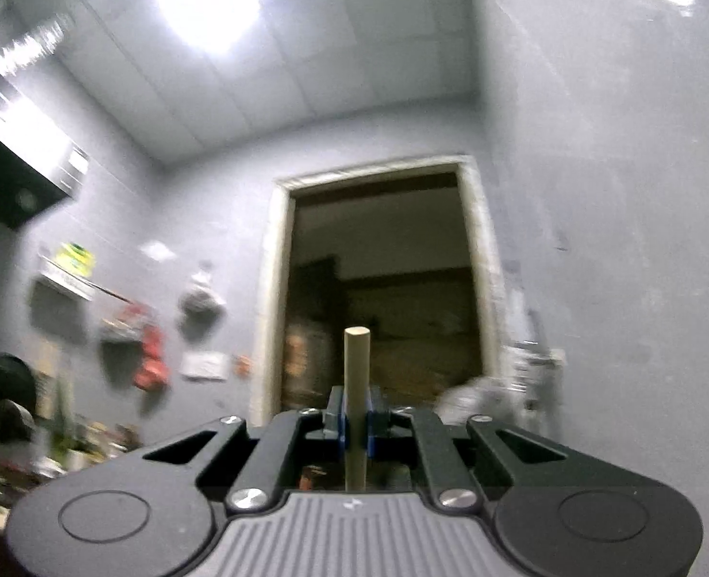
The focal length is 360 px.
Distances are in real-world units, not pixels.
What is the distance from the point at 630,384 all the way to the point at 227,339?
3.549ft

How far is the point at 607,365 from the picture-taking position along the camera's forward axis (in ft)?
1.47

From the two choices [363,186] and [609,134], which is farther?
[363,186]

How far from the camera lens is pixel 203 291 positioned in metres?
1.11

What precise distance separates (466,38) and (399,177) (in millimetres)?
619

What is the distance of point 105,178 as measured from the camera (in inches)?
46.85

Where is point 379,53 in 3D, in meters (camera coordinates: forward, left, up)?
(1.120, -0.093, 0.877)

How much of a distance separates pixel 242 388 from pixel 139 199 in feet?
3.42

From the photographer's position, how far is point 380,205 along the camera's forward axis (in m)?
1.97

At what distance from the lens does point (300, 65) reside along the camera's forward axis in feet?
3.76

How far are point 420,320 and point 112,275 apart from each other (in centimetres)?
156.9

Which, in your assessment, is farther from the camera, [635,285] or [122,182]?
[122,182]

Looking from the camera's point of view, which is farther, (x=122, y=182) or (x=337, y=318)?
(x=337, y=318)

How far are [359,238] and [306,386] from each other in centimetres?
86.6

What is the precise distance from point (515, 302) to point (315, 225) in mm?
1351

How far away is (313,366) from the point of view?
5.922 ft

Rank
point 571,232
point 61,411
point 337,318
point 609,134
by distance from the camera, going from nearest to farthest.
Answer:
point 609,134
point 571,232
point 61,411
point 337,318

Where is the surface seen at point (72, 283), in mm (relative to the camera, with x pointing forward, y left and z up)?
(958, 982, 34)

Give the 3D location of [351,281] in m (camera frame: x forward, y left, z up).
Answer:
(2.030, 0.019, 0.041)

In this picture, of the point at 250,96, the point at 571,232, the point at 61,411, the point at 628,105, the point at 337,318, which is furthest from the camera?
the point at 337,318

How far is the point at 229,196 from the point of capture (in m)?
1.35

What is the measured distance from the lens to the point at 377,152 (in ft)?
4.15

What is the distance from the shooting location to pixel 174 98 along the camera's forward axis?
3.930 ft
